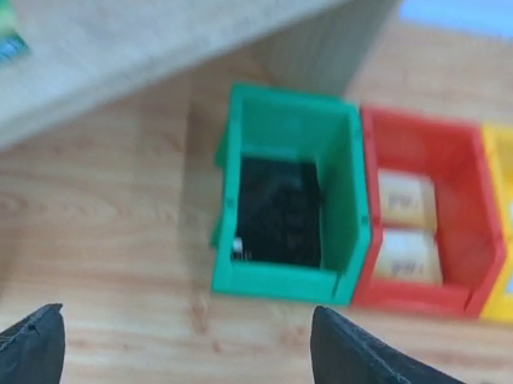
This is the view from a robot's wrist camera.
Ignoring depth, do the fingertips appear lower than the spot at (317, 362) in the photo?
no

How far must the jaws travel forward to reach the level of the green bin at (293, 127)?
32.3 cm

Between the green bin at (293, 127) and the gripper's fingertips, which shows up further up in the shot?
the green bin at (293, 127)

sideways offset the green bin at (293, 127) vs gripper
9.7 cm right

